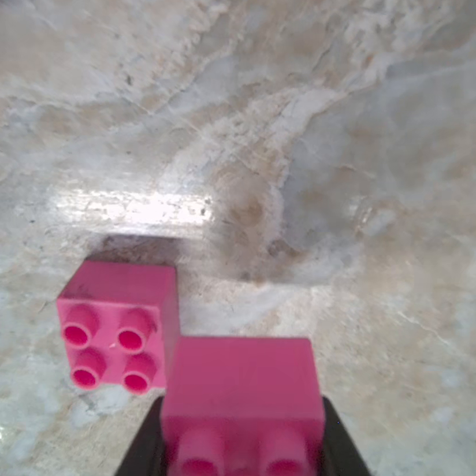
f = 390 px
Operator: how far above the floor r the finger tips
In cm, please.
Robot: 4.1 centimetres.
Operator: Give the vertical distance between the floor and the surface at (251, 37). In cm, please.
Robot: 0.0 centimetres.
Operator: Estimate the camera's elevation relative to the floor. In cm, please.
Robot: 10.5 centimetres.
